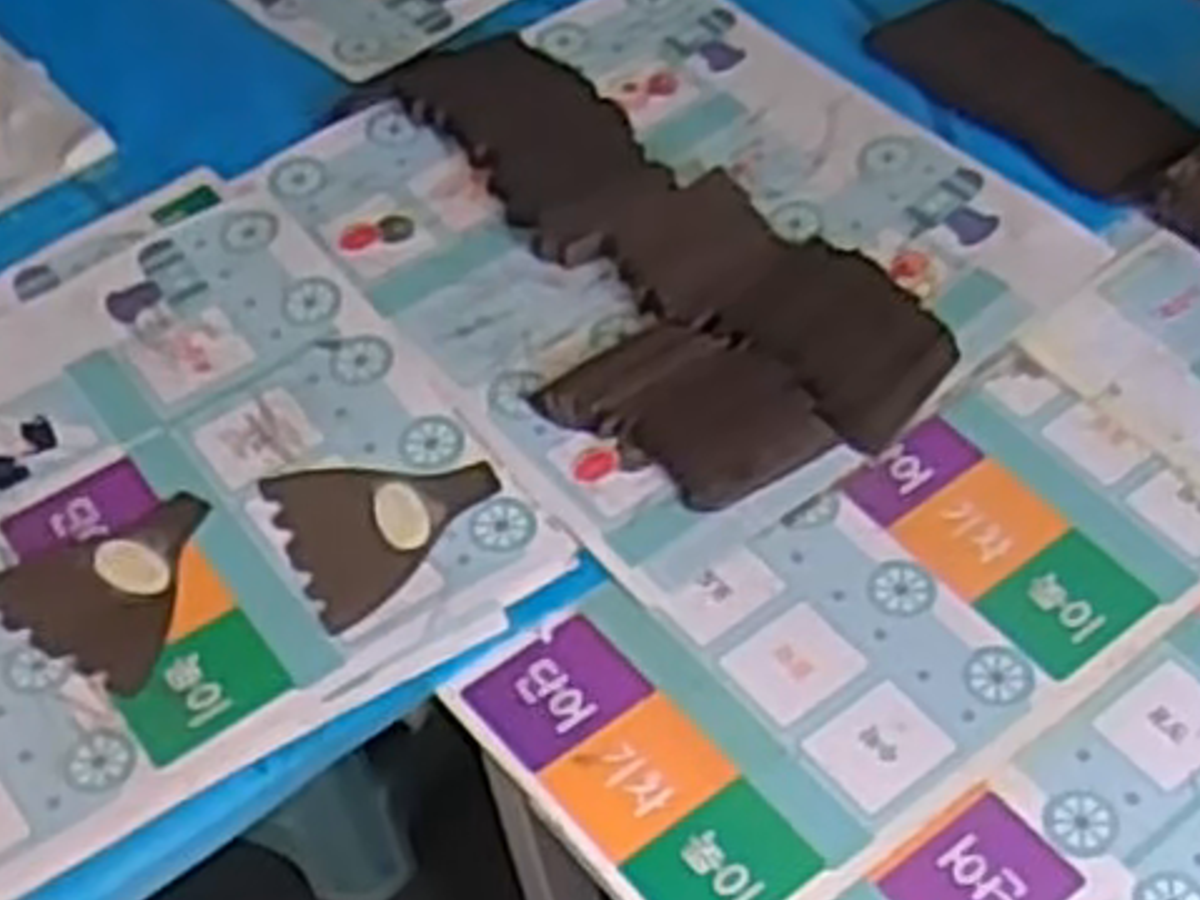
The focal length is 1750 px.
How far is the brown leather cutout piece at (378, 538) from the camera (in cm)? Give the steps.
Edges: (257, 486), (501, 486)
Real size ≈ 14.3 cm
Apparent size = 501 - 257 = 244 px
Distance from the camera = focal length × real size / apparent size = 1750 × 14.3 / 244 = 102.6 cm
